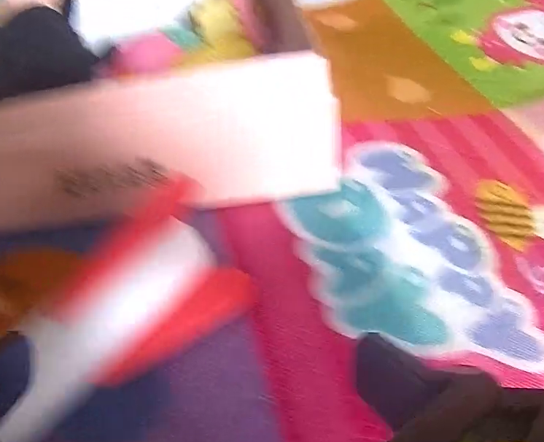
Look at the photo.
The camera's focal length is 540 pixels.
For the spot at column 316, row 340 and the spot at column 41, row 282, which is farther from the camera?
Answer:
spot at column 41, row 282
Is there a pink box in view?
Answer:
Yep.
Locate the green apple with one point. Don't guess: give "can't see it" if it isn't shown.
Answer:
can't see it
